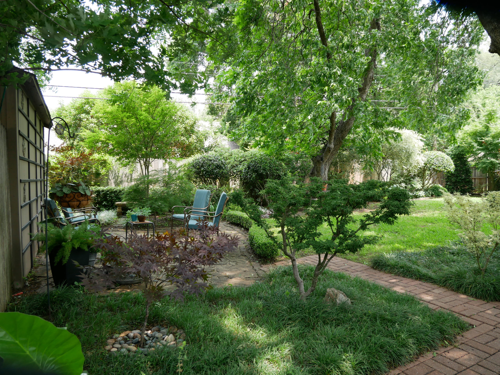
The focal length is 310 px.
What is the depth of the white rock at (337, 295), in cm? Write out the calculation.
Edge pixels: (324, 298), (351, 303)
Real size ≈ 29.8 cm
Apparent size = sqrt((351 - 324)^2 + (303 - 298)^2) = 27 px
Distance = focal length * real size / apparent size = 310 * 29.8 / 27 = 342.1 cm
